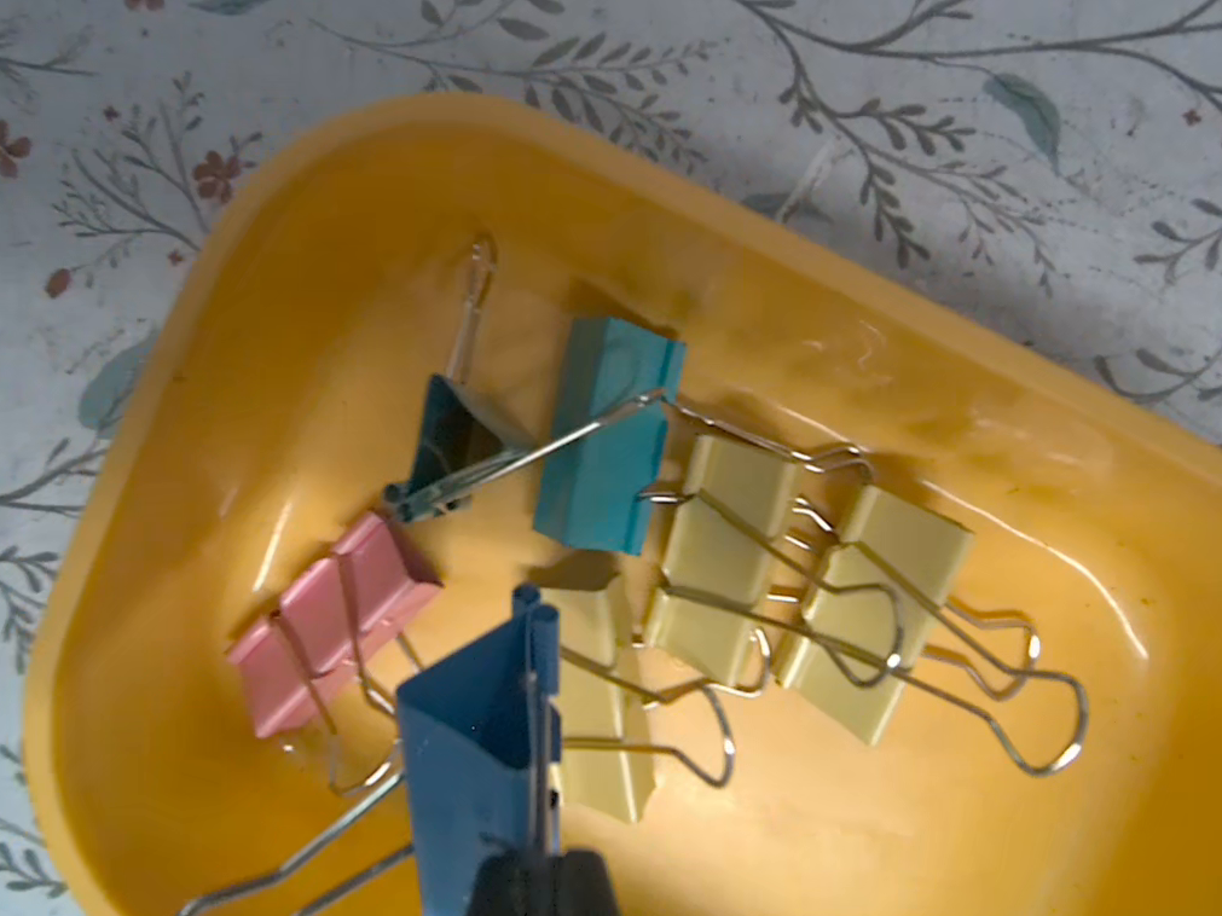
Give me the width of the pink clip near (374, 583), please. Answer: Approx. 2.5cm.
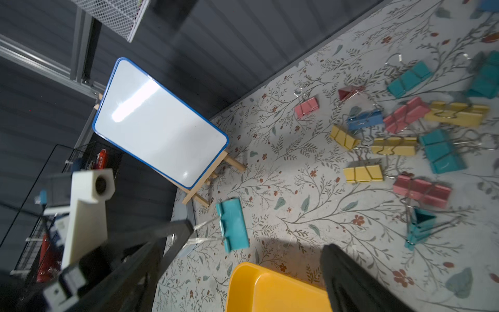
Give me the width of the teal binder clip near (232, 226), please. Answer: Approx. 2.6cm.
